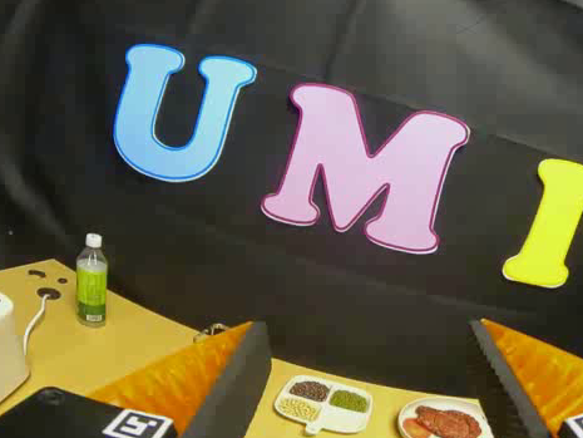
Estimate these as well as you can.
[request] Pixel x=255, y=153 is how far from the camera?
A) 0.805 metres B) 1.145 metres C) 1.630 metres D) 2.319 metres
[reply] A)
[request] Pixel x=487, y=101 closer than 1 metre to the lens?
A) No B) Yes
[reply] B)
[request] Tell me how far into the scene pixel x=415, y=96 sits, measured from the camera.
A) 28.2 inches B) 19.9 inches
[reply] A)
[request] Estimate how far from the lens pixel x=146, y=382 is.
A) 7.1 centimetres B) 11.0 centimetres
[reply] B)
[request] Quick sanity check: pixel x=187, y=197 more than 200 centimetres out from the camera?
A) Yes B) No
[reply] B)
